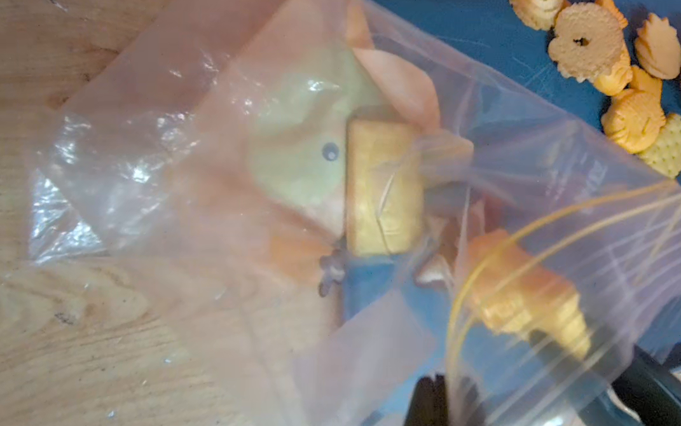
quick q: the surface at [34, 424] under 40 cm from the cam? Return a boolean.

True

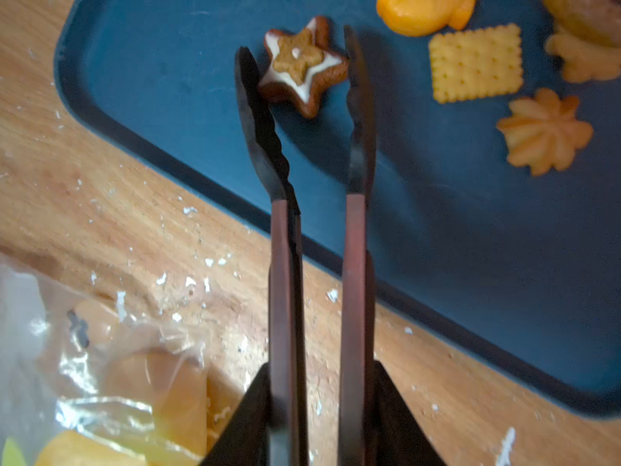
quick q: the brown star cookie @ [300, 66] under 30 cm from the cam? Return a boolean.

True

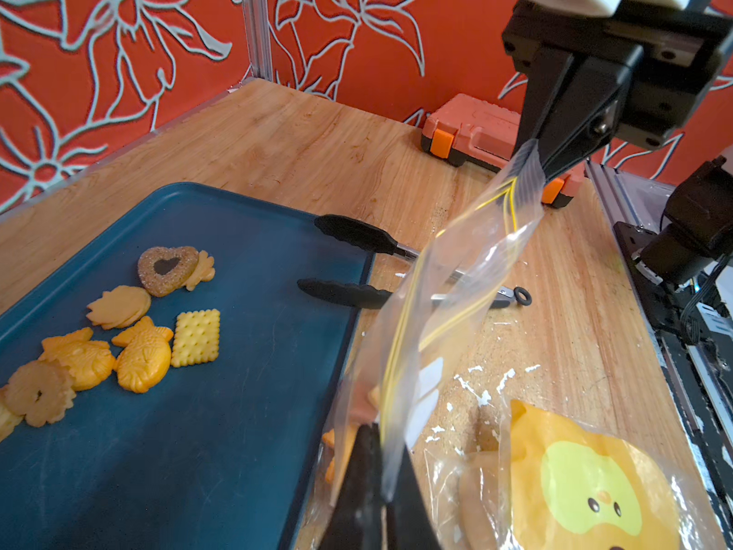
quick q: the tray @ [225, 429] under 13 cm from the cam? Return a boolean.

False

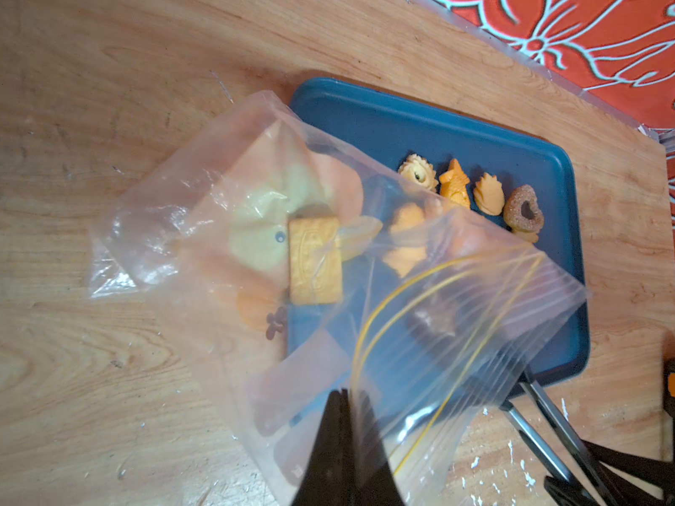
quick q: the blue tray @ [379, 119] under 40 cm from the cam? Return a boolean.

True

